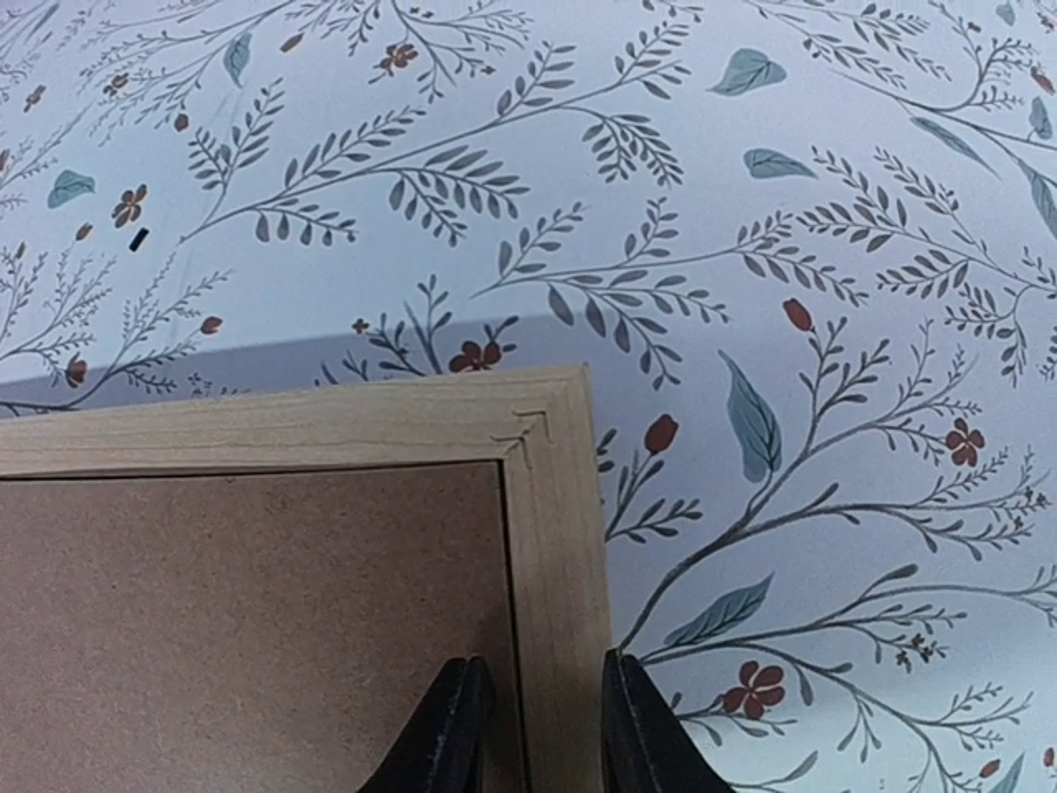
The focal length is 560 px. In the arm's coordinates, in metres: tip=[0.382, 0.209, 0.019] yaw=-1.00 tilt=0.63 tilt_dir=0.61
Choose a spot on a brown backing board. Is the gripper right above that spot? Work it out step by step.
Brown backing board: at (233, 635)
Where the gripper would land: (540, 668)
Gap right in the image ≈ -0.065 m
Gap up in the image ≈ 0.004 m
Image right, in the arm's axes = (cos(yaw), sin(yaw)) = (cos(-1.00), sin(-1.00)) = (0.540, -0.841)
Image up, in the arm's axes = (-sin(yaw), cos(yaw)) = (0.841, 0.540)
Move = gap right · image right + gap up · image up = -0.065 · (0.540, -0.841) + 0.004 · (0.841, 0.540) = (-0.032, 0.057) m
New position = tip + move = (0.382, 0.209) + (-0.032, 0.057) = (0.350, 0.266) m
Length of the move = √((-0.032)² + 0.057²) = 0.065 m
Lined up (within 0.02 m)? 0.065 ≥ 0.02, so no
